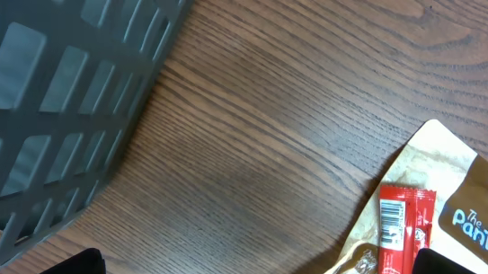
To make the centring error on the red stick pack at (407, 203) worse, should the camera be rotated left or right?
(1) right
(2) left
2
If a scanner read the photo column by column starting from the left, which would it reach first: the packet at (484, 234) or the red stick pack at (407, 203)?
(1) the packet
(2) the red stick pack
2
